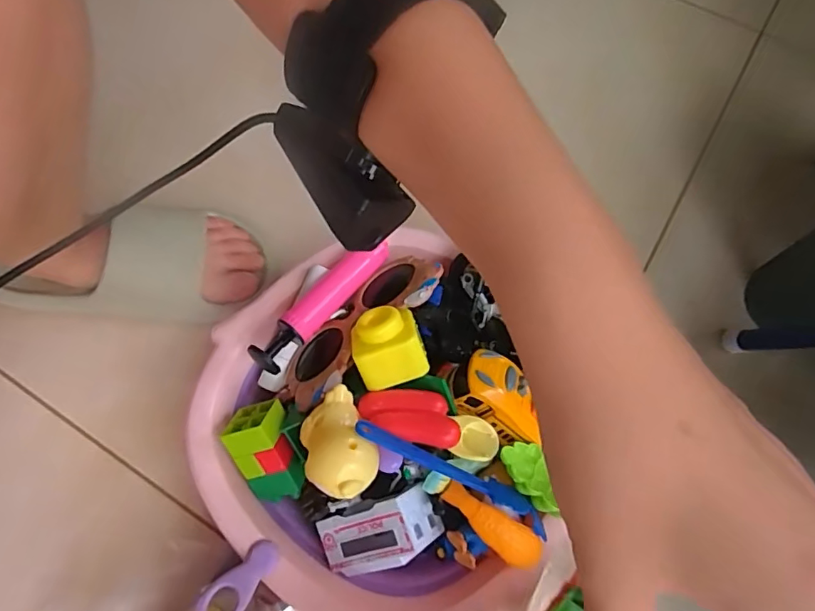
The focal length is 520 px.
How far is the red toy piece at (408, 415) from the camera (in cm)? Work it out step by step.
Edge pixels: (357, 407), (460, 429)
Real span ≈ 6.7 cm
Span in pixels = √((460 - 357)² + (429 - 407)²) = 105 px
Depth = focal length × real span / span in pixels = 520 × 6.7 / 105 = 33.2 cm
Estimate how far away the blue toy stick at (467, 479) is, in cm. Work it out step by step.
Edge pixels: (357, 420), (542, 525)
Real span ≈ 13.2 cm
Span in pixels = √((542 - 357)² + (525 - 420)²) = 213 px
Depth = focal length × real span / span in pixels = 520 × 13.2 / 213 = 32.2 cm
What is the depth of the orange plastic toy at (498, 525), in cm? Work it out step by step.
Edge pixels: (450, 482), (537, 564)
Real span ≈ 7.3 cm
Span in pixels = √((537 - 450)² + (564 - 482)²) = 120 px
Depth = focal length × real span / span in pixels = 520 × 7.3 / 120 = 31.6 cm
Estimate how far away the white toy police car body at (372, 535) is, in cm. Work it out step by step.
Edge pixels: (326, 558), (439, 517)
Real span ≈ 7.8 cm
Span in pixels = √((439 - 326)² + (558 - 517)²) = 120 px
Depth = focal length × real span / span in pixels = 520 × 7.8 / 120 = 33.8 cm
